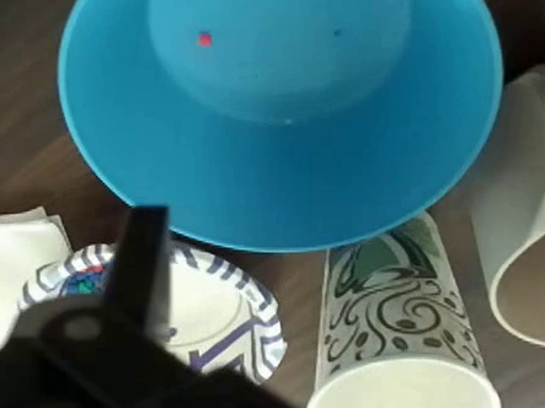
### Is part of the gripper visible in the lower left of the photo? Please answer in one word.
Yes

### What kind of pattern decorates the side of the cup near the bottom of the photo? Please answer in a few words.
Dark swirls and leaf-like shapes

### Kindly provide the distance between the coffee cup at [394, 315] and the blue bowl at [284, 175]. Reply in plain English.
8.3cm or so.

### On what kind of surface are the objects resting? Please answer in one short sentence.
The objects are resting on a dark brown surface that looks like wood.

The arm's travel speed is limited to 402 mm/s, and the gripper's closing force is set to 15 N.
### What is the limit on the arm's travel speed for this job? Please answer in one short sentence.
The arm's travel speed is limited to 402 mm/s.

